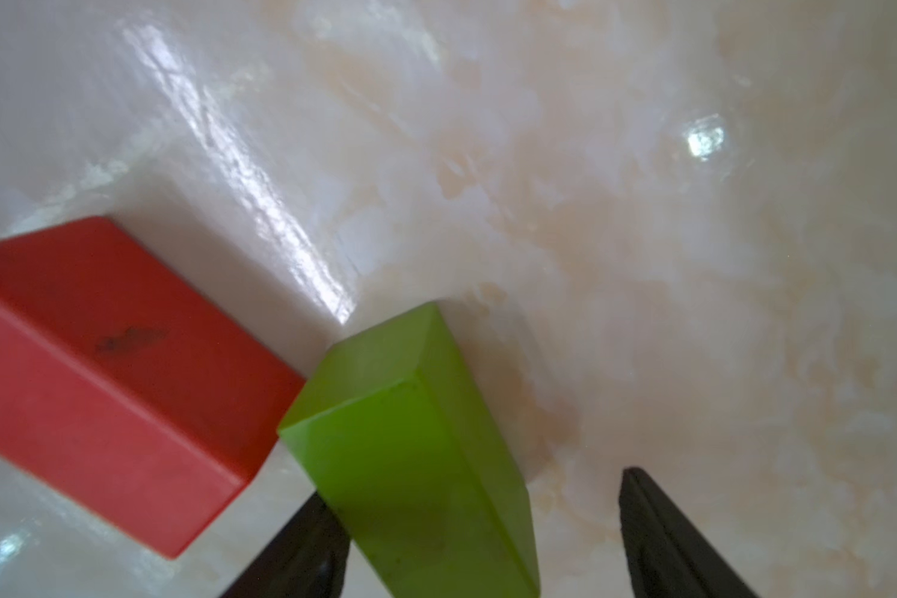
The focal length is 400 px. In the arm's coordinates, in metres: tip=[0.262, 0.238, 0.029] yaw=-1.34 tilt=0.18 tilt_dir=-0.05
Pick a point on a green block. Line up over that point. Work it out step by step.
Green block: at (400, 455)
Where the gripper would land: (484, 495)
Gap right in the image ≈ -0.017 m
Gap up in the image ≈ 0.021 m
Image right, in the arm's axes = (cos(yaw), sin(yaw)) = (cos(-1.34), sin(-1.34)) = (0.229, -0.973)
Image up, in the arm's axes = (-sin(yaw), cos(yaw)) = (0.973, 0.229)
Move = gap right × image right + gap up × image up = -0.017 × (0.229, -0.973) + 0.021 × (0.973, 0.229) = (0.017, 0.021) m
Target = tip + move = (0.262, 0.238) + (0.017, 0.021) = (0.279, 0.259) m
Distance to move = √(0.017² + 0.021²) = 0.027 m
Lined up to begin with (within 0.02 m)? 0.027 ≥ 0.02, so no
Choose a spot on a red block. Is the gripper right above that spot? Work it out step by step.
Red block: at (91, 372)
Where the gripper would land: (484, 495)
Gap right in the image ≈ -0.071 m
Gap up in the image ≈ 0.037 m
Image right, in the arm's axes = (cos(yaw), sin(yaw)) = (cos(-1.34), sin(-1.34)) = (0.229, -0.973)
Image up, in the arm's axes = (-sin(yaw), cos(yaw)) = (0.973, 0.229)
Move = gap right × image right + gap up × image up = -0.071 × (0.229, -0.973) + 0.037 × (0.973, 0.229) = (0.020, 0.078) m
Target = tip + move = (0.262, 0.238) + (0.020, 0.078) = (0.282, 0.316) m
Distance to move = √(0.020² + 0.078²) = 0.081 m
Lined up (within 0.02 m)? 0.081 ≥ 0.02, so no
